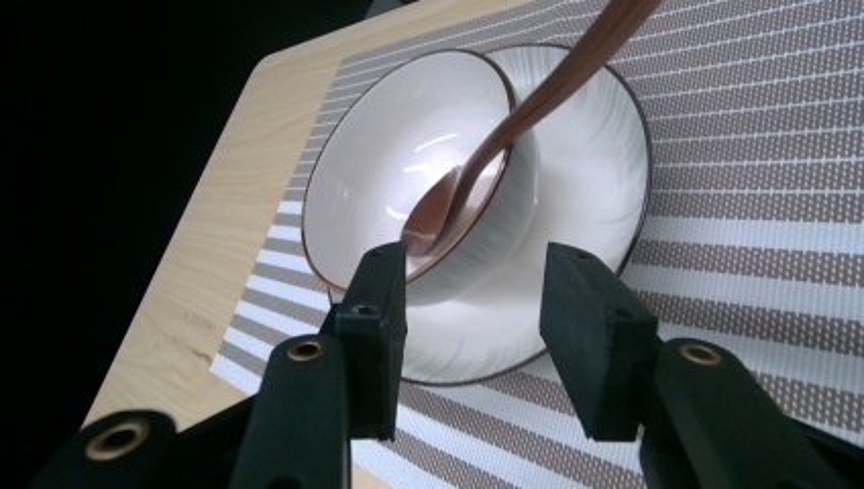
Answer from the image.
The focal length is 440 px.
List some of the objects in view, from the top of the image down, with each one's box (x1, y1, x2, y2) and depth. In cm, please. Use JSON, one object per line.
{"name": "striped placemat", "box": [212, 0, 864, 487], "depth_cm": 16.5}
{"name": "brown wooden spoon", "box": [401, 0, 660, 257], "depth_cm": 9.8}
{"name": "white plate", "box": [401, 45, 650, 385], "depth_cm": 20.9}
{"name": "white bowl", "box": [302, 49, 538, 304], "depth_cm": 22.4}

